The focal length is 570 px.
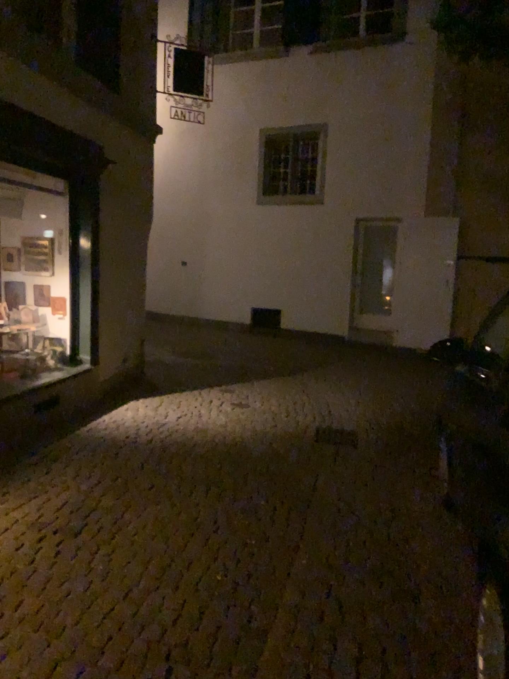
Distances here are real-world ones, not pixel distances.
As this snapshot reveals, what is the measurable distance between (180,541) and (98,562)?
453mm

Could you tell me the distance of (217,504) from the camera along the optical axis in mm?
3512

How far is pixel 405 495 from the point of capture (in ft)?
12.3

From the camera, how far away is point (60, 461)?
3955mm

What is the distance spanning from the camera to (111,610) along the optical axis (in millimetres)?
2400

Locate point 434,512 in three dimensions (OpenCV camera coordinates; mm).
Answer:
(1118, 1109, 3500)

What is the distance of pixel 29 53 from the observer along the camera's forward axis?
4.18 metres

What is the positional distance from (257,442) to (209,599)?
2.25m

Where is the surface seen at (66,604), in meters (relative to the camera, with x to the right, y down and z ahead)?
(-0.79, 1.16, 2.41)

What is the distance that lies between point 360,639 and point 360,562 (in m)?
0.61

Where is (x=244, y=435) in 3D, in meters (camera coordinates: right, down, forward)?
(-0.08, 0.89, 4.92)

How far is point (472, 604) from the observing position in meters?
2.50

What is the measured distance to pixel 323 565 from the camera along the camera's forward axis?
2875mm

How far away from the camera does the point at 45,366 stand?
4918 millimetres

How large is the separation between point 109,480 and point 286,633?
5.83 ft

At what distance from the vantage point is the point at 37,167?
430cm

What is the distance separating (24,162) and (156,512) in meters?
2.68
